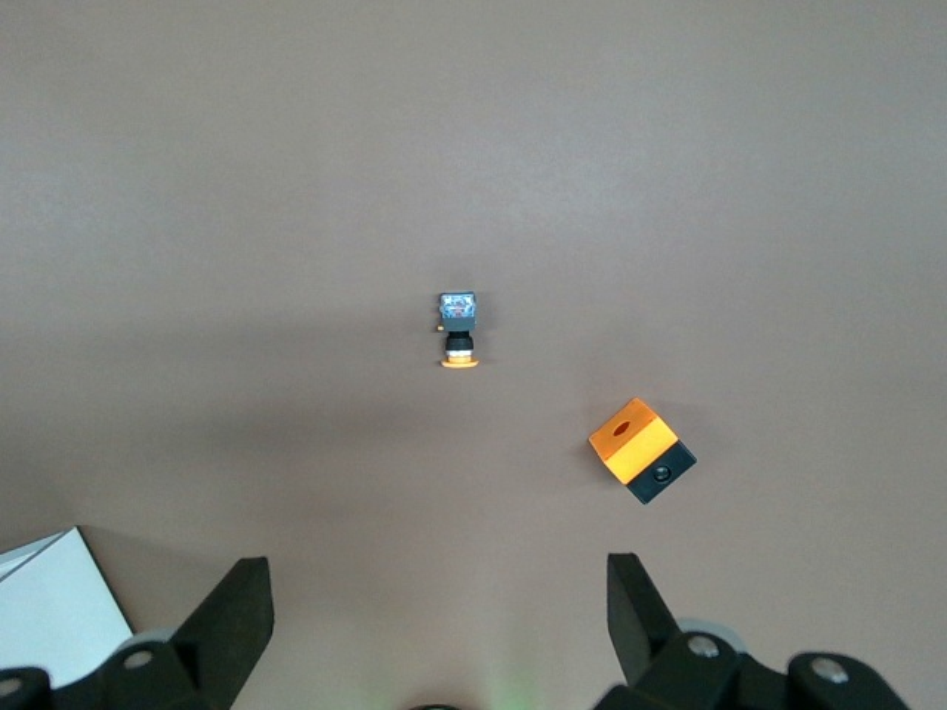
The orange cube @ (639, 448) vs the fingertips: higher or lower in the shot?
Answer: higher
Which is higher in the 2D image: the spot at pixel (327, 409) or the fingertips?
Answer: the spot at pixel (327, 409)
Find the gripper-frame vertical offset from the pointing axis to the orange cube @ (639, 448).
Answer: down by 3.0 inches
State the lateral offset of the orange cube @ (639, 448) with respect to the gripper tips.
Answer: right by 6.9 inches
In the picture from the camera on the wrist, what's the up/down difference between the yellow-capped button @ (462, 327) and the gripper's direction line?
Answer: up by 1.6 inches
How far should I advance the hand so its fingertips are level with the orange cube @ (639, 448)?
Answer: 15.5 inches
